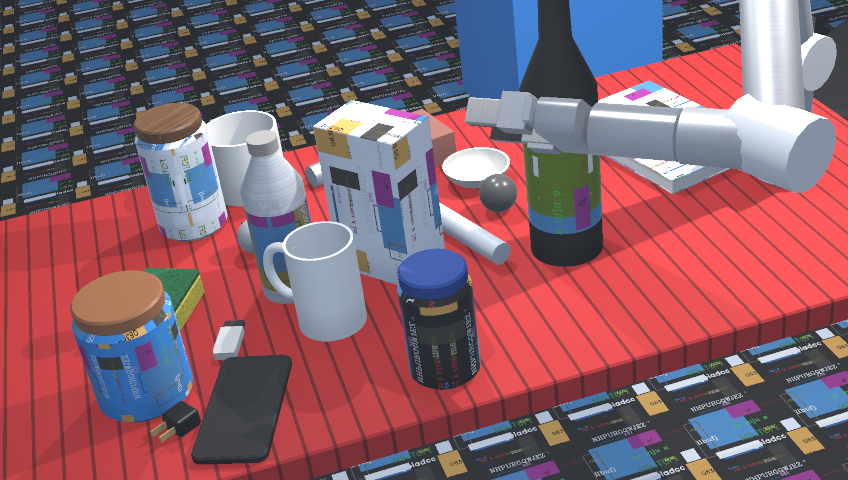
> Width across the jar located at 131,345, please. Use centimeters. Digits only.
8.7
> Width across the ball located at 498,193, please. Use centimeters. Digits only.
4.1
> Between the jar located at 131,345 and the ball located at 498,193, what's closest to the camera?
jar
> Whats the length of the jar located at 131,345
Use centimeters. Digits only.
13.8
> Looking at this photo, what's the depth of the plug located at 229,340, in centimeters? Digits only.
114.5
